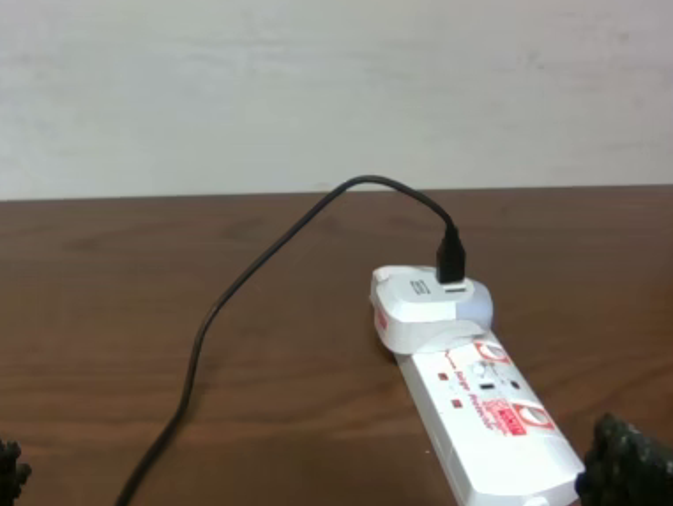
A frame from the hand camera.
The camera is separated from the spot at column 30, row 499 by 10.6 inches.
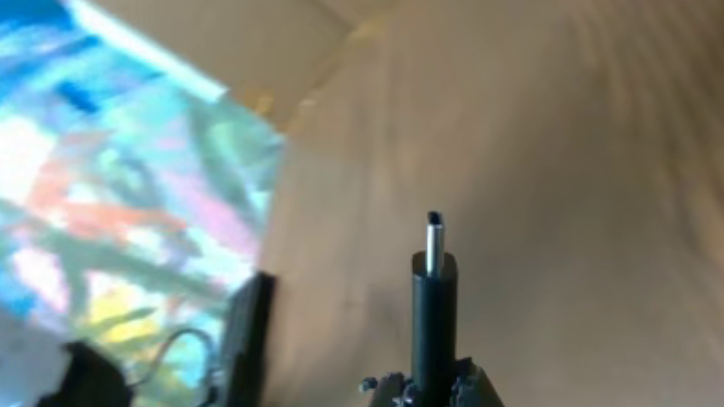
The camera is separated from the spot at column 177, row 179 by 41.8 inches.
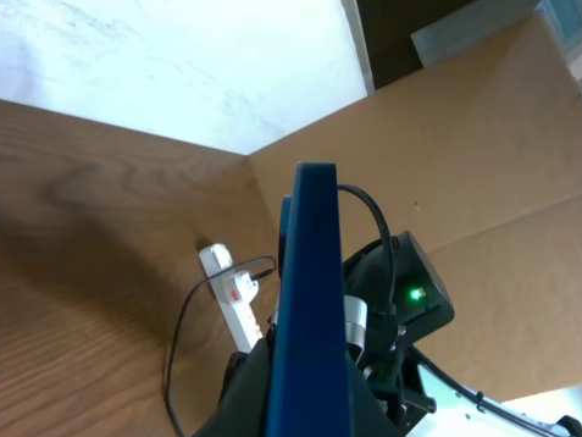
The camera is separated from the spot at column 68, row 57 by 15.6 inches.
